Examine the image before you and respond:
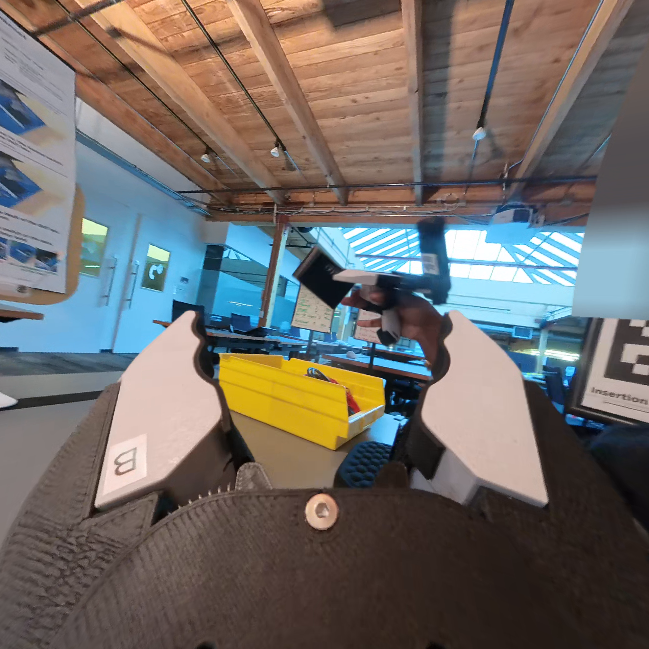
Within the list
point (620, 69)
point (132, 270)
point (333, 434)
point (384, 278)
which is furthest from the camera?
point (132, 270)

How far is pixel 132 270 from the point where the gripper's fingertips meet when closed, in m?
5.60

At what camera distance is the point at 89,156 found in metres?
3.85

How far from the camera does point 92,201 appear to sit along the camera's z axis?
13.023 feet

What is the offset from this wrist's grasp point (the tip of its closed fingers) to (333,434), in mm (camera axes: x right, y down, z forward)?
(14, 177, 273)

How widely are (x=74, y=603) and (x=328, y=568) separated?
0.130 feet

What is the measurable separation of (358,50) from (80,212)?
3091mm

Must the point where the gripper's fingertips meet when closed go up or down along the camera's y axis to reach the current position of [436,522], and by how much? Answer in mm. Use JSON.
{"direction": "down", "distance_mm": 44}

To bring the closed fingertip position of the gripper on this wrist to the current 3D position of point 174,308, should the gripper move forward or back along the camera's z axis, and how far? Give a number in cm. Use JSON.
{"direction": "forward", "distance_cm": 285.3}

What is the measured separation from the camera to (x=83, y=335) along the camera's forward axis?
4.10 meters

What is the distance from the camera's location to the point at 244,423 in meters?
0.47

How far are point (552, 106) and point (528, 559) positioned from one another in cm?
374.4

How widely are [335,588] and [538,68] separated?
3.67m

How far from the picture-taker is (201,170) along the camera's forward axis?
4.84 meters

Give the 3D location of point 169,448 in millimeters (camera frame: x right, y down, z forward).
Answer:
(-36, 29, 64)

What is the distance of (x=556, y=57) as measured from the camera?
87.21 inches

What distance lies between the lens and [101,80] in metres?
3.30

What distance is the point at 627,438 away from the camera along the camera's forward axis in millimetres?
238

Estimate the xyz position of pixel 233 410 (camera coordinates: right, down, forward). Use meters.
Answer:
(-0.175, 0.166, 0.524)

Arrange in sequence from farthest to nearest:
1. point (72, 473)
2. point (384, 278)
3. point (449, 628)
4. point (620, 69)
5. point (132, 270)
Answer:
point (132, 270) → point (620, 69) → point (384, 278) → point (72, 473) → point (449, 628)

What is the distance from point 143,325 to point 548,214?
6576mm

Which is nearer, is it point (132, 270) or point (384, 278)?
point (384, 278)

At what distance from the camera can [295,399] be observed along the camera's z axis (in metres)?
0.45

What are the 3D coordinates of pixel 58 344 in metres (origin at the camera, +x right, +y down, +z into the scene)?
(-3.748, 0.284, 3.844)

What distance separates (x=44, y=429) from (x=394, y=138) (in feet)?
13.48

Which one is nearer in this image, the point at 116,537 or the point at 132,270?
the point at 116,537
